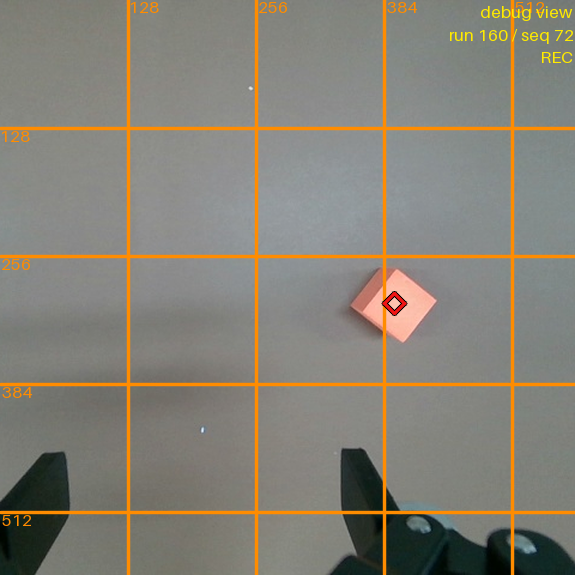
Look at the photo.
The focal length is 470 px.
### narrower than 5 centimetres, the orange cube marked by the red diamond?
No

